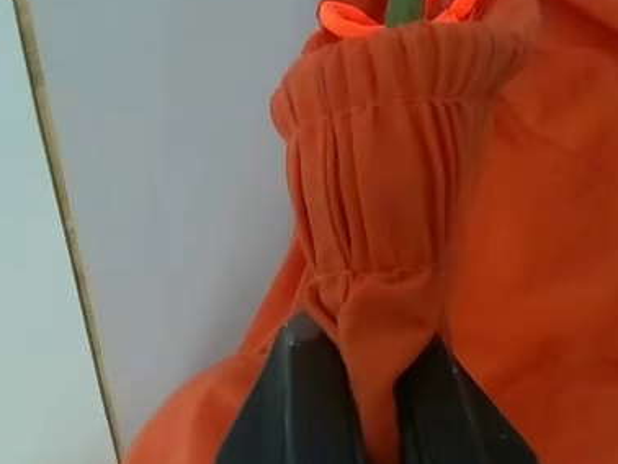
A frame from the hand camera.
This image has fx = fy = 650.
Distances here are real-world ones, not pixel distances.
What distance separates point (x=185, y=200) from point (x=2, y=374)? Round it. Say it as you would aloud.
twelve centimetres
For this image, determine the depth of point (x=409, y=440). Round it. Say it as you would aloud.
six centimetres
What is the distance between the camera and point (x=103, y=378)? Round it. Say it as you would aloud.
twenty-seven centimetres
